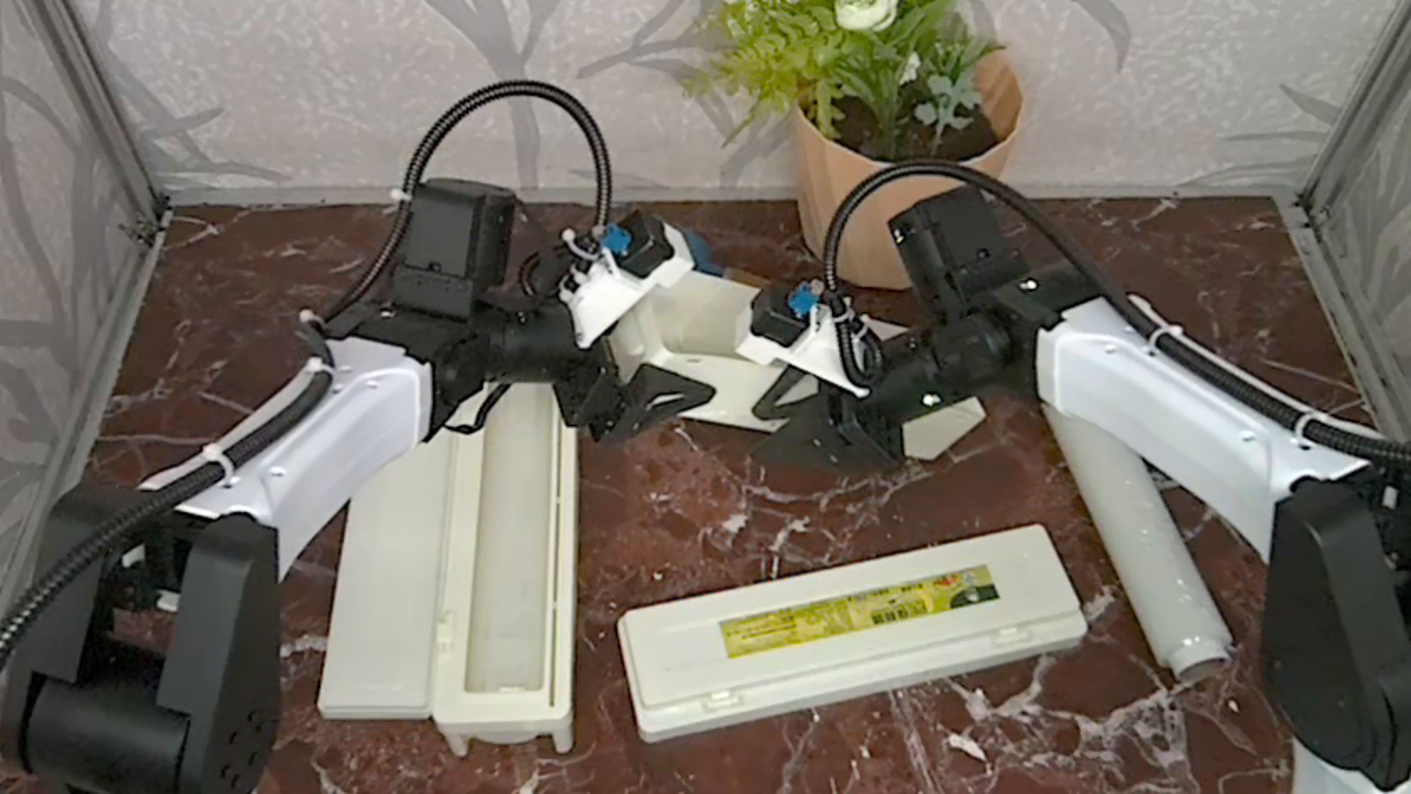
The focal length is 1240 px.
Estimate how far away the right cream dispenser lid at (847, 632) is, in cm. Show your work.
Physical span ≈ 34.4 cm
Opposite edges: (625, 683), (1069, 580)
Apparent span = sqrt((1069 - 625)^2 + (683 - 580)^2) = 456 px
Distance = focal length * physical span / apparent span = 1240 * 34.4 / 456 = 93.5 cm
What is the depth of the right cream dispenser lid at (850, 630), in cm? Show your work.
Physical span ≈ 9.1 cm
Opposite edges: (836, 568), (864, 691)
Apparent span = sqrt((864 - 836)^2 + (691 - 568)^2) = 126 px
Distance = focal length * physical span / apparent span = 1240 * 9.1 / 126 = 89.6 cm
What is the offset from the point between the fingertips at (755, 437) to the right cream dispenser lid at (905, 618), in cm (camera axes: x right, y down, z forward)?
11.3, 13.8, 3.6
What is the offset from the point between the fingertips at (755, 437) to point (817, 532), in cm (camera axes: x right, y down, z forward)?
5.7, 9.0, 11.8
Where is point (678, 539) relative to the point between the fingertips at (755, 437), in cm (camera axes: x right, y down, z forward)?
-5.5, 9.5, 11.7
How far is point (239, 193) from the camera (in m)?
1.253
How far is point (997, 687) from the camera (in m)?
0.913
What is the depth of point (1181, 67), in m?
1.162
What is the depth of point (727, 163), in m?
1.249
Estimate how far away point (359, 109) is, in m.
1.198
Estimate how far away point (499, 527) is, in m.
0.916
